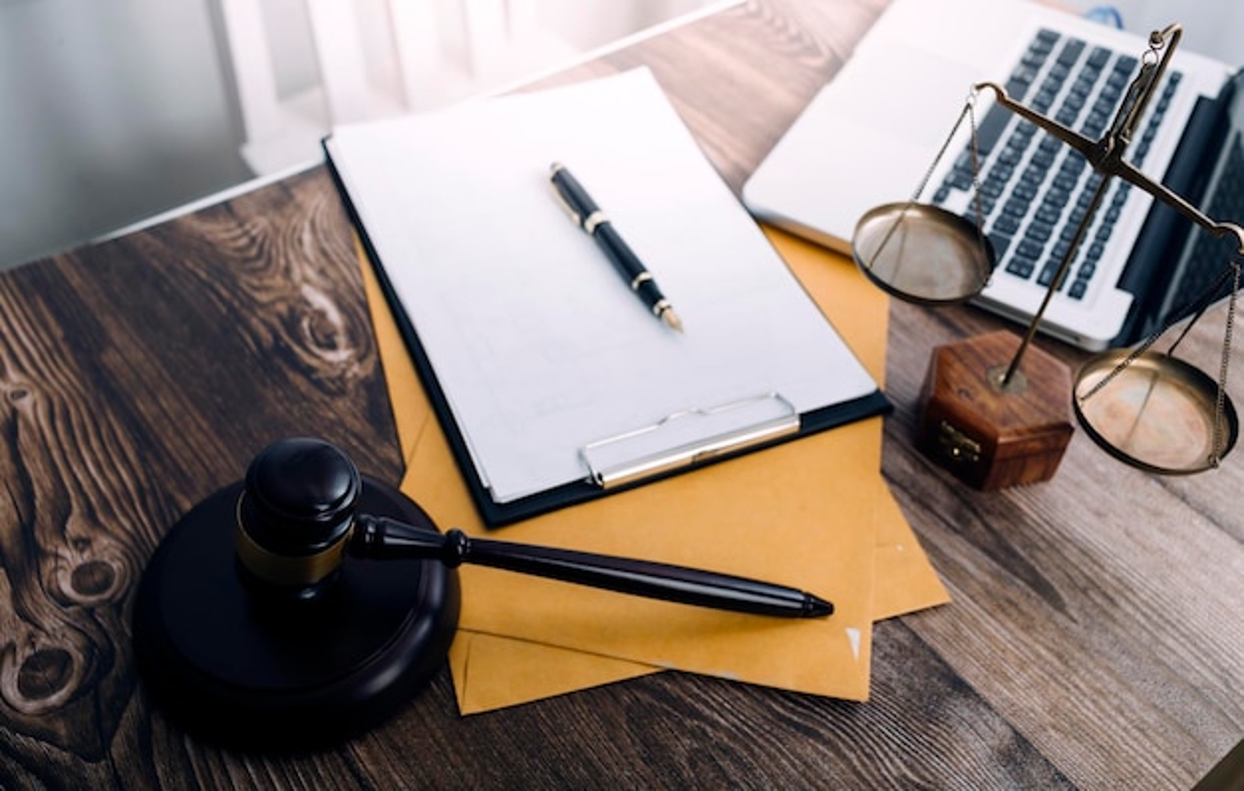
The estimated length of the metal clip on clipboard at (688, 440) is five inches.
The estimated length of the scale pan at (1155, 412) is three inches.
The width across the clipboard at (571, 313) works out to ten inches.
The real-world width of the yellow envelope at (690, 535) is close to nine inches.
